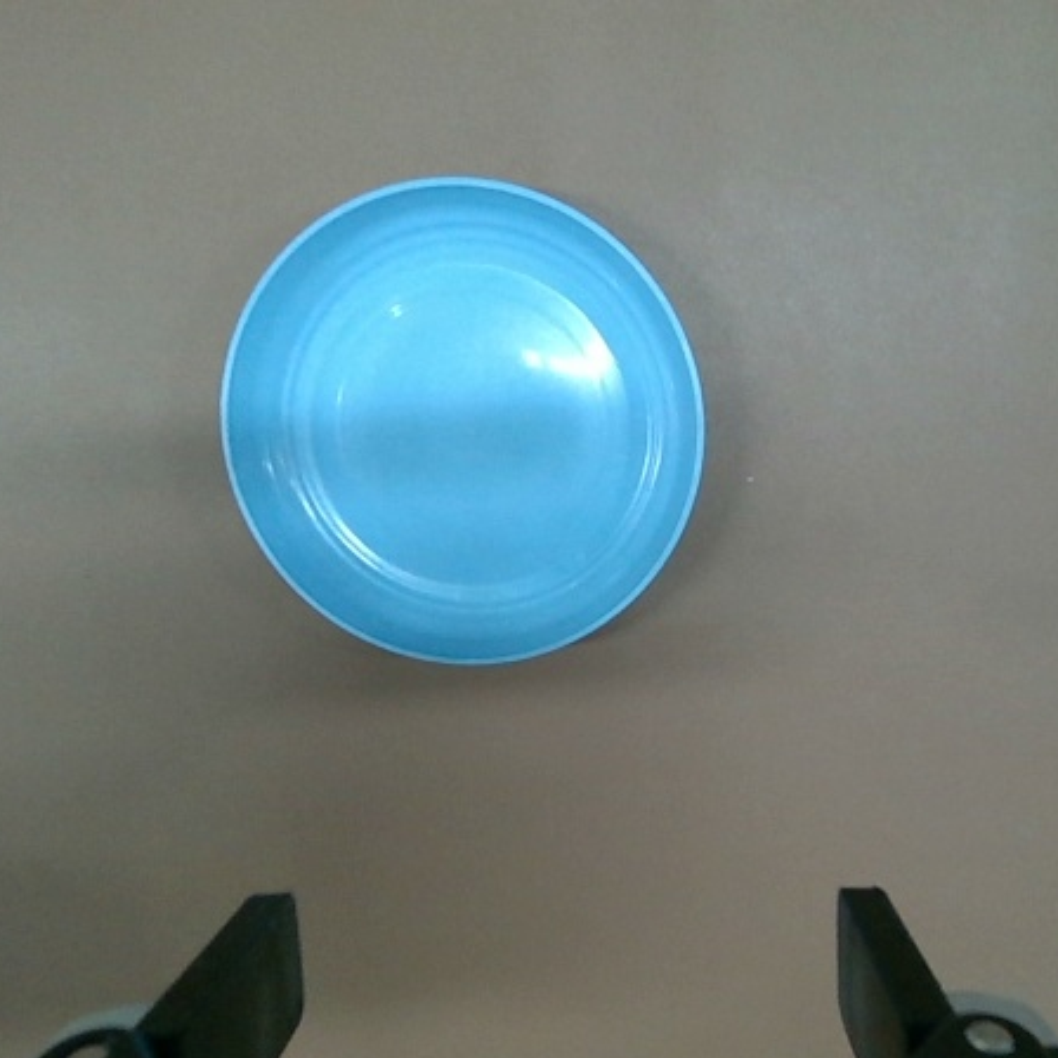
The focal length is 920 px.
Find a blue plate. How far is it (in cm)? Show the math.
Pixel: (466, 412)
Endpoints: (462, 180), (462, 662)
Apparent size = 662 - 180 = 482 px
Actual size ≈ 19.6 cm
Distance = focal length · actual size / apparent size = 920 · 19.6 / 482 = 37.4 cm
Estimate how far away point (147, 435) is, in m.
0.398
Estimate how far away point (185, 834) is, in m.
0.440
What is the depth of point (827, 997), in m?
0.461
